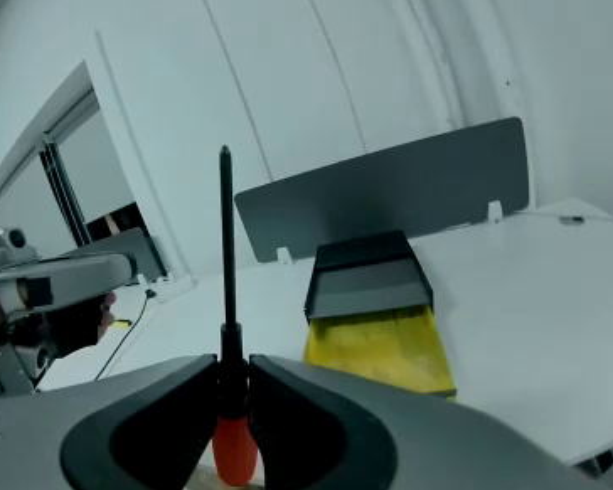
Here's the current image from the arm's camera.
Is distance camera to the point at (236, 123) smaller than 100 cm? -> yes
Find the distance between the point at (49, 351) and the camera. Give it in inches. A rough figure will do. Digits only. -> 6
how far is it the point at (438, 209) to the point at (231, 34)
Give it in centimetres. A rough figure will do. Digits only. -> 80
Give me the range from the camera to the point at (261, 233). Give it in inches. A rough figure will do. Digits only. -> 30
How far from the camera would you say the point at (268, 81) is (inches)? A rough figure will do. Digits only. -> 27
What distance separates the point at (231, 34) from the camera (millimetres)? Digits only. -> 640
